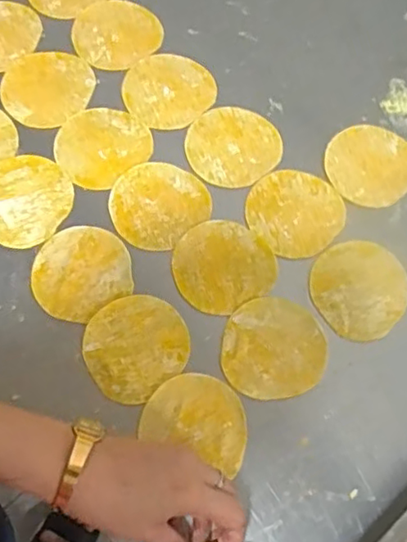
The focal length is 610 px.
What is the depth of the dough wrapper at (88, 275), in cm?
49.9
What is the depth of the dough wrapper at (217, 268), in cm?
50.6
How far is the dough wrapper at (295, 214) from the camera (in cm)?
52.7
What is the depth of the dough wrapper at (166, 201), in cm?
52.6
